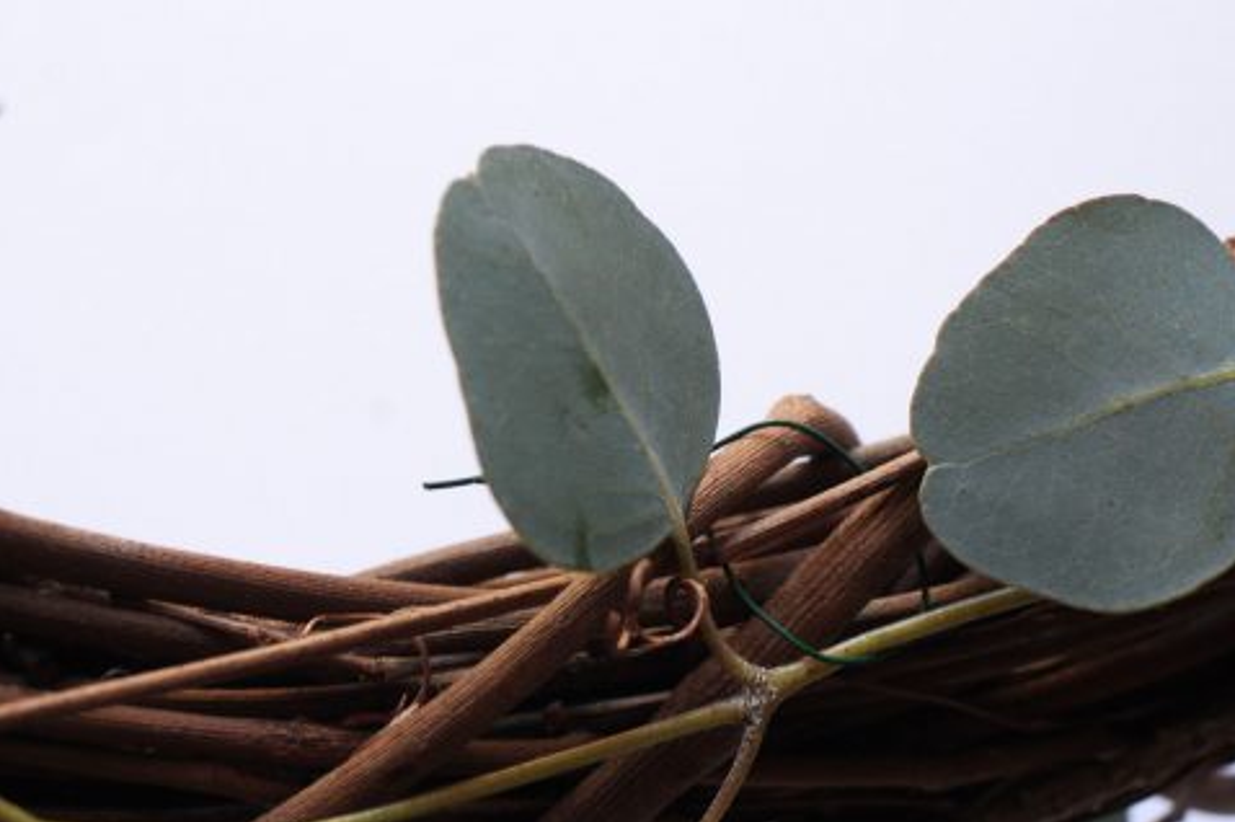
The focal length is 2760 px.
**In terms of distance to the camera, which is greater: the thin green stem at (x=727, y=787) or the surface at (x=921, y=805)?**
The surface at (x=921, y=805).

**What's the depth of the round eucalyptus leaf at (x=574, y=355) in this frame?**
Approximately 329 mm.

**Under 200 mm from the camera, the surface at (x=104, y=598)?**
Nope.

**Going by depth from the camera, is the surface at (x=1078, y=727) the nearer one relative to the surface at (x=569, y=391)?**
Nope.

